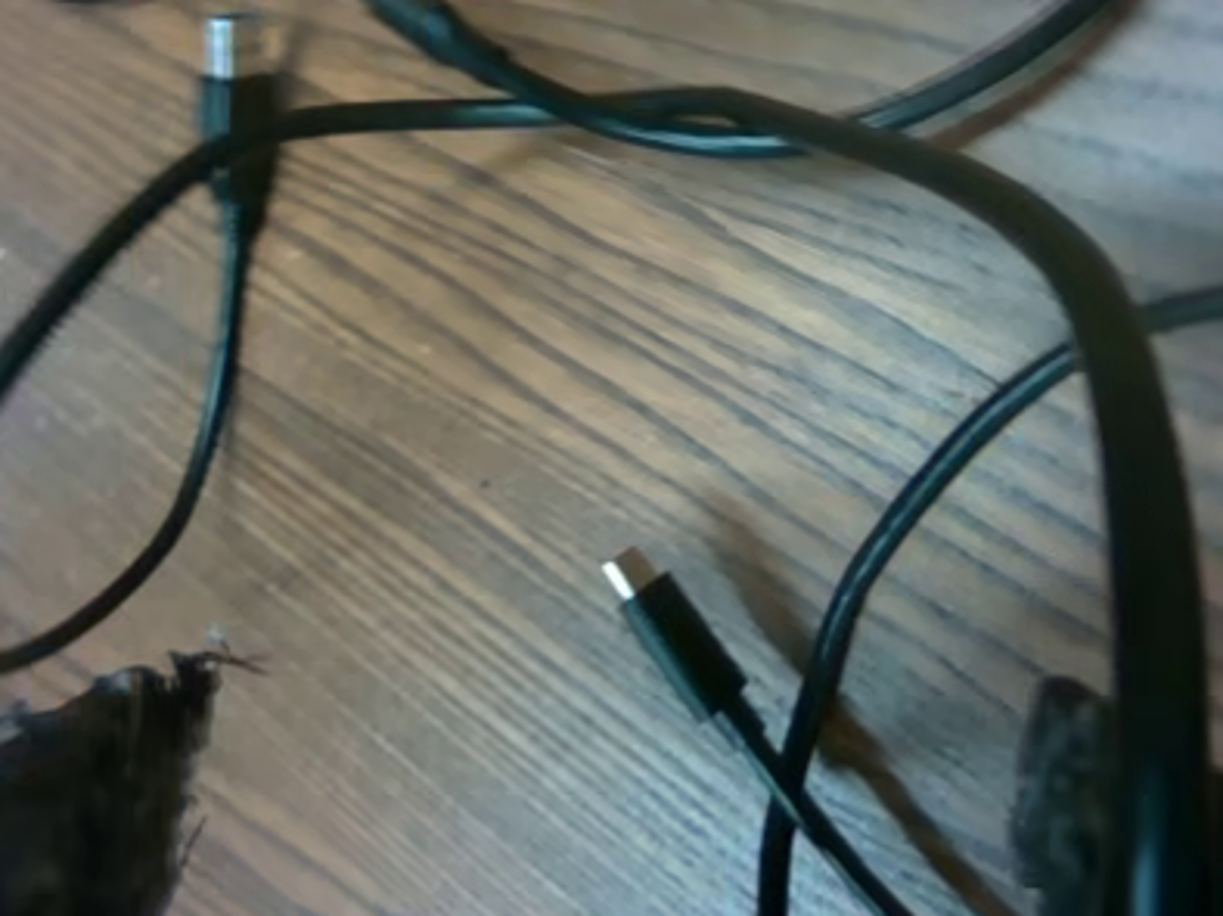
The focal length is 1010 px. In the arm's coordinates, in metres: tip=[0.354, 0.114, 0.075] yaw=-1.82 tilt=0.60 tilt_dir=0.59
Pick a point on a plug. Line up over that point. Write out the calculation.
Plug: at (644, 594)
Going straight down, the gripper lands at: (840, 547)
Error right in the image ≈ -0.027 m
Error up in the image ≈ -0.007 m
Image right, in the arm's axes = (cos(yaw), sin(yaw)) = (cos(-1.82), sin(-1.82)) = (-0.247, -0.969)
Image up, in the arm's axes = (-sin(yaw), cos(yaw)) = (0.969, -0.247)
Move = error right × image right + error up × image up = -0.027 × (-0.247, -0.969) + (-0.007) × (0.969, -0.247) = (0.000, 0.028) m
Goal = tip + move = (0.354, 0.114) + (0.000, 0.028) = (0.354, 0.142) m
Length of the move = √(0.000² + 0.028²) = 0.028 m
Lined up before the move (within 0.02 m)? 0.028 ≥ 0.02, so no
